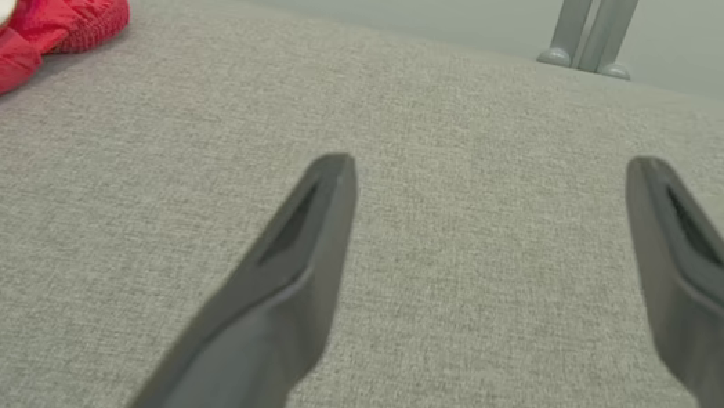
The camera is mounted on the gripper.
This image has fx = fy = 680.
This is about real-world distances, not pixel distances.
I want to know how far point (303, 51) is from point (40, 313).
Just about 0.211m.

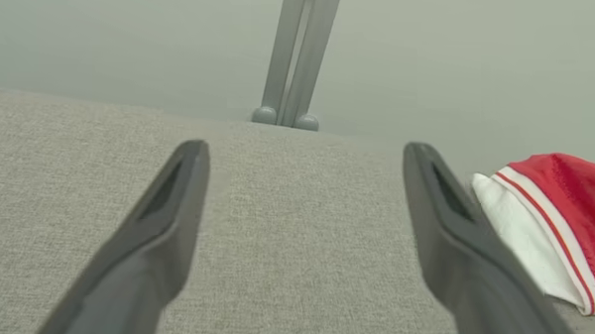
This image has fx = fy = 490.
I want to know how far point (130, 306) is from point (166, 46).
Just about 0.695m.

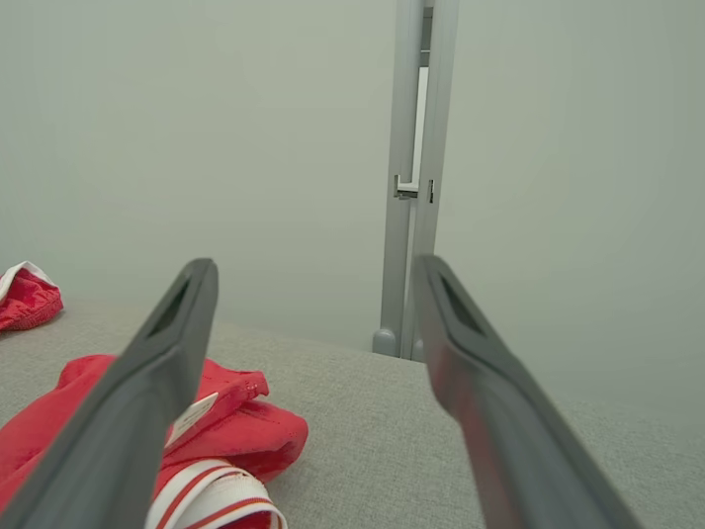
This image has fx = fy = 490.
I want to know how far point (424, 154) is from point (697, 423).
Just about 0.449m.

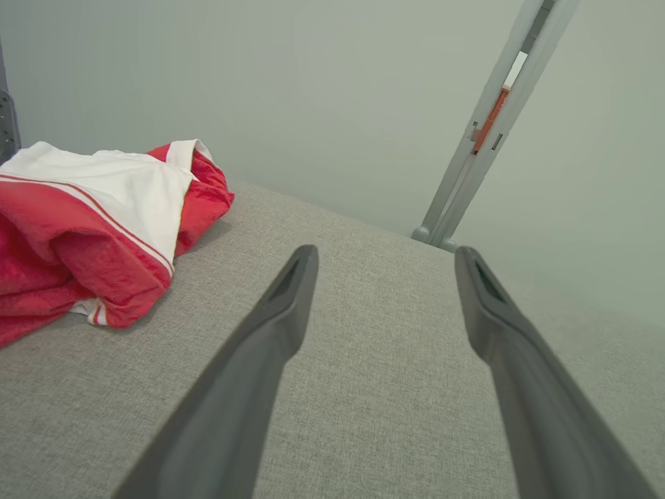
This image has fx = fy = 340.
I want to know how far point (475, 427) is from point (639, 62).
Just about 0.701m.

